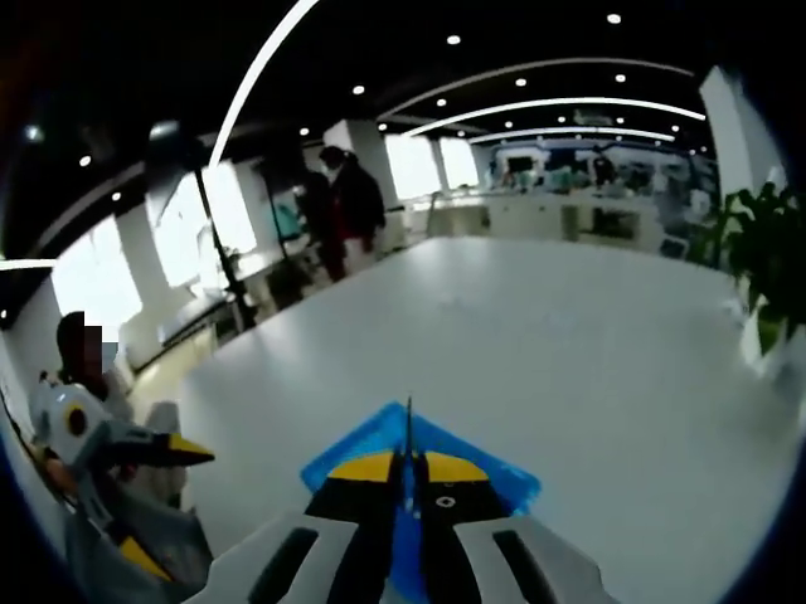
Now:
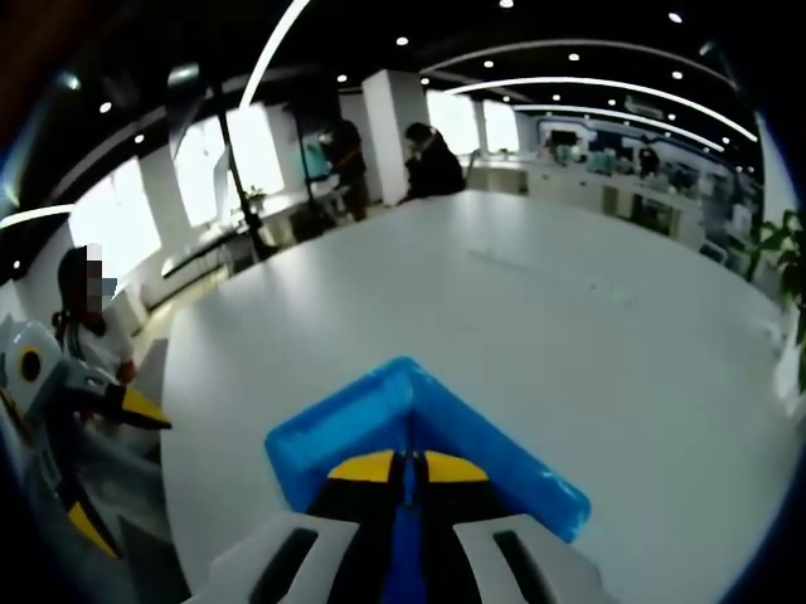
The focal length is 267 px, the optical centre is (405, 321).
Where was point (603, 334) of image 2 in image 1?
[561, 357]
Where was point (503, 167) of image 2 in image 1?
[464, 205]
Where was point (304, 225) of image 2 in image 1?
[281, 286]
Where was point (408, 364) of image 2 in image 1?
[399, 407]
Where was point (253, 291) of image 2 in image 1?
[250, 356]
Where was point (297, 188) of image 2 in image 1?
[271, 245]
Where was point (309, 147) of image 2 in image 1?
[279, 206]
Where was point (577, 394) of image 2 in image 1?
[540, 411]
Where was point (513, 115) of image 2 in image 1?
[469, 148]
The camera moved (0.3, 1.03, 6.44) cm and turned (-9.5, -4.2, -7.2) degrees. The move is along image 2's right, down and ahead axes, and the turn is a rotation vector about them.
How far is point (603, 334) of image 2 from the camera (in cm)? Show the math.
Match in image 1: (561, 357)
Lens distortion: too large to triangulate
Depth ≈ 25.3 cm
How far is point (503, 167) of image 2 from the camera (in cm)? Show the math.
Match in image 1: (464, 205)
Lens distortion: too large to triangulate
Depth ≈ 252.8 cm
